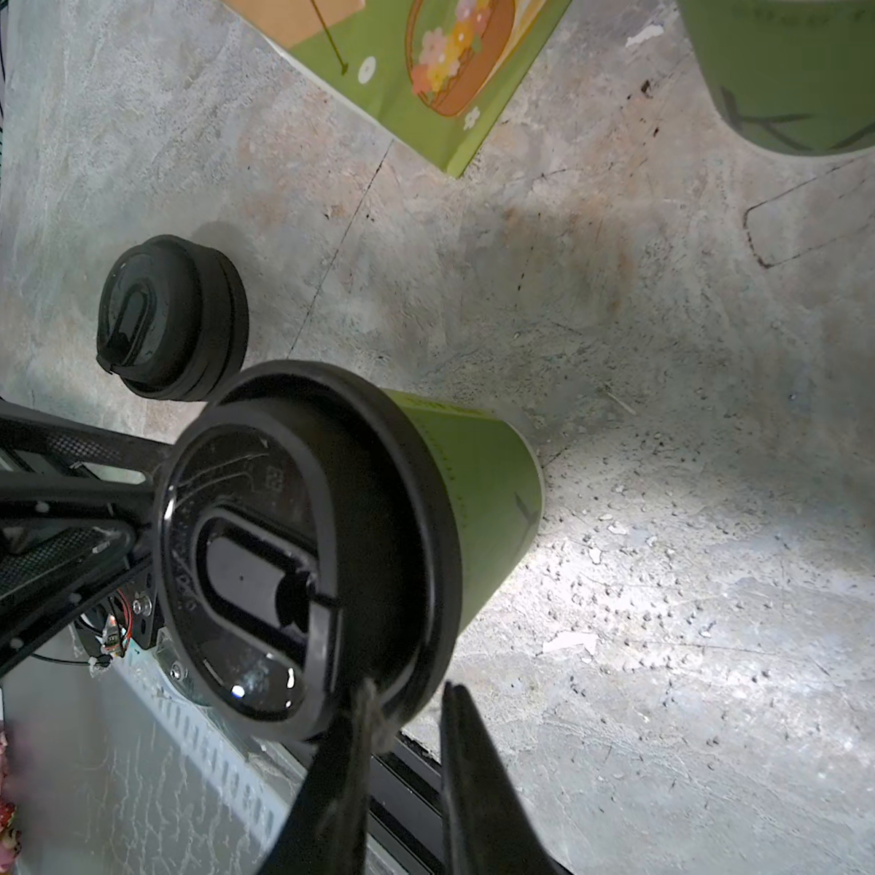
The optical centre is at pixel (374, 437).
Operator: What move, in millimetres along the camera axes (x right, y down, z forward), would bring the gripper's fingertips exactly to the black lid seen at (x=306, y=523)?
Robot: (-18, -33, 4)
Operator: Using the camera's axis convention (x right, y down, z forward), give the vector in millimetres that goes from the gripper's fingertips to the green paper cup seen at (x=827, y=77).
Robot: (83, -115, 0)
